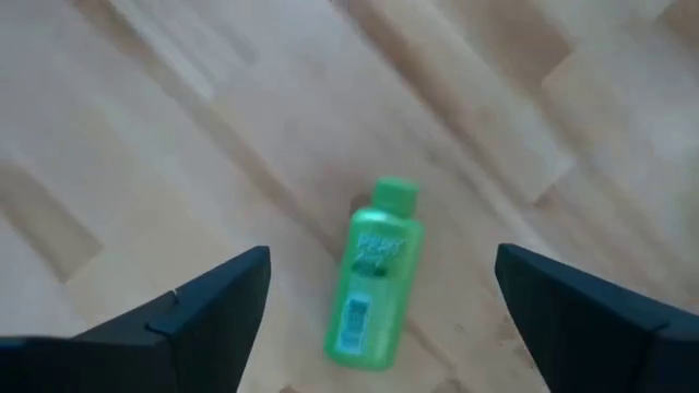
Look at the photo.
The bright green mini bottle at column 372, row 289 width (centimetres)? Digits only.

3.8

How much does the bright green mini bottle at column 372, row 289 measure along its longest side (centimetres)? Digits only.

9.6

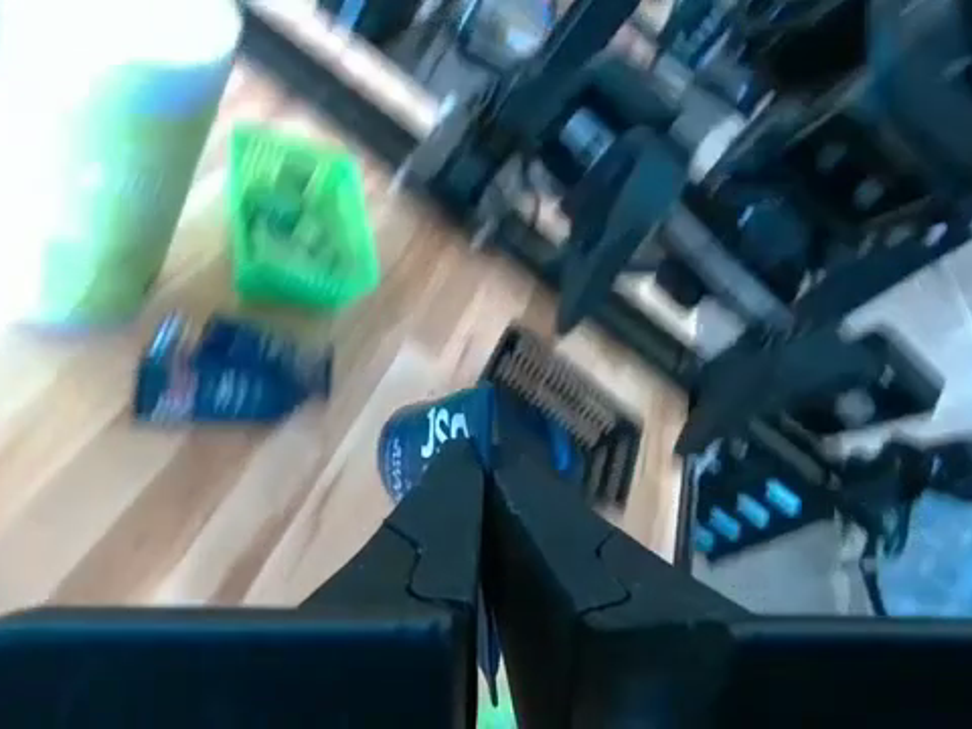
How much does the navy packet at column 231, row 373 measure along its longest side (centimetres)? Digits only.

14.0

